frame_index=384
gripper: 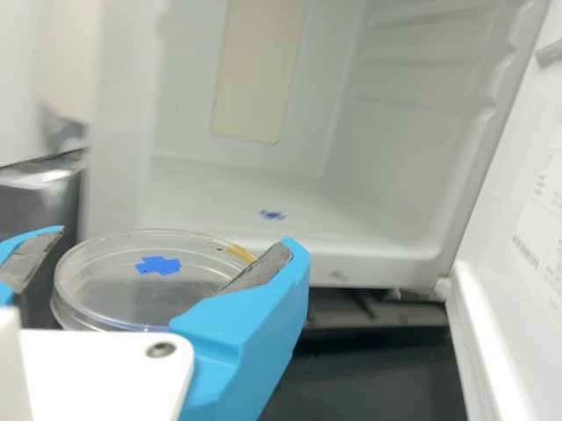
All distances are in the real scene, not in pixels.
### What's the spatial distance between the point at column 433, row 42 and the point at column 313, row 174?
25 cm

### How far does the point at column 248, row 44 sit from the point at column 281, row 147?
15 cm

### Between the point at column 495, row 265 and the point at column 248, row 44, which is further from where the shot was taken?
the point at column 248, row 44

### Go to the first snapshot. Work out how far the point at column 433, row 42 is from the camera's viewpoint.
40 cm

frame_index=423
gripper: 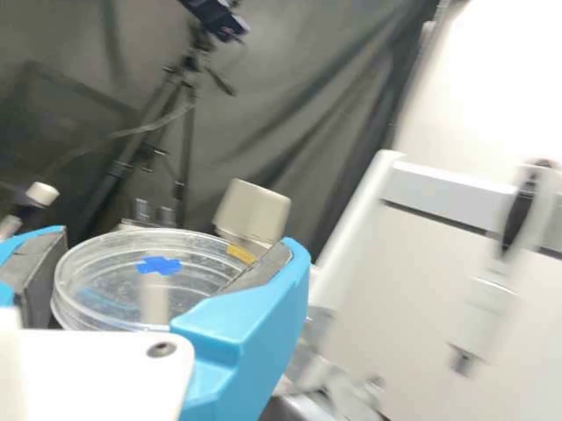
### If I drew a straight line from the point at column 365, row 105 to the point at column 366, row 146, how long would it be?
14 cm

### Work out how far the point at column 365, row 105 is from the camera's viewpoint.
127 cm

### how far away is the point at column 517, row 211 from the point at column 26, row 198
51 cm

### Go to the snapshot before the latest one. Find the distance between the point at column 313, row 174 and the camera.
60 cm

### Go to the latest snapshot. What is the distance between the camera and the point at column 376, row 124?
127 cm

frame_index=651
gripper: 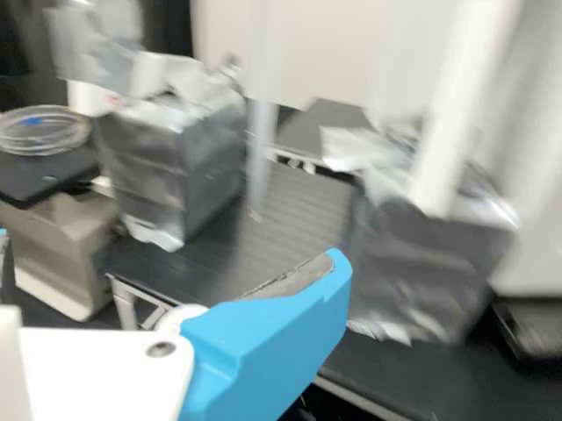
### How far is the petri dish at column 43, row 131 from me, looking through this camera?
43 cm

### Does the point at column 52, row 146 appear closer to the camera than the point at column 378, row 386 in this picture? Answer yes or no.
no

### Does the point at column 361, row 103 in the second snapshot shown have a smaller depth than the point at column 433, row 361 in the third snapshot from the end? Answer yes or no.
no

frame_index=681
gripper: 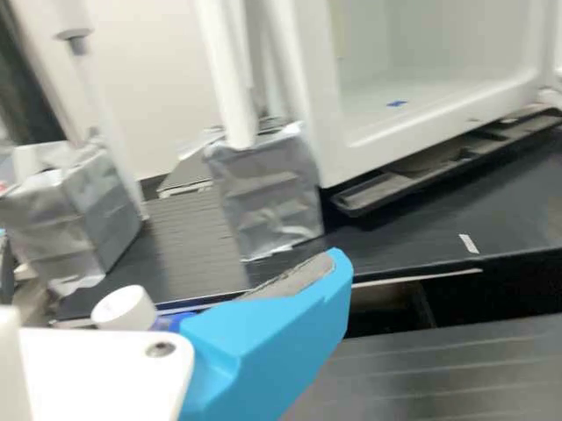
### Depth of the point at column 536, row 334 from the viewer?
28 cm

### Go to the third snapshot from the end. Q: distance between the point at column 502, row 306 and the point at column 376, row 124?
104 cm

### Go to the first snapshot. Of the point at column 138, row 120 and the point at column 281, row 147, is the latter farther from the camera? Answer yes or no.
yes

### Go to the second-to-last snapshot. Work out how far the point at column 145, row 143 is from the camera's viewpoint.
33 cm

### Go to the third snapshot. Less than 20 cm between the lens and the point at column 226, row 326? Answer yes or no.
yes

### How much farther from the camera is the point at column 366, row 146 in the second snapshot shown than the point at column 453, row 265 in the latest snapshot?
95 cm

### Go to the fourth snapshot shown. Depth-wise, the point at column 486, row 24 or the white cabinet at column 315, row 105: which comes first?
the white cabinet at column 315, row 105

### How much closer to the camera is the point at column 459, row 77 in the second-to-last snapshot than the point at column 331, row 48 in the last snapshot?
14 cm

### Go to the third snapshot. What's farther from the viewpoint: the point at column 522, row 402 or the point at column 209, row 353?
the point at column 522, row 402

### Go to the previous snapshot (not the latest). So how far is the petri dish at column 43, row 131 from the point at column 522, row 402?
51 cm

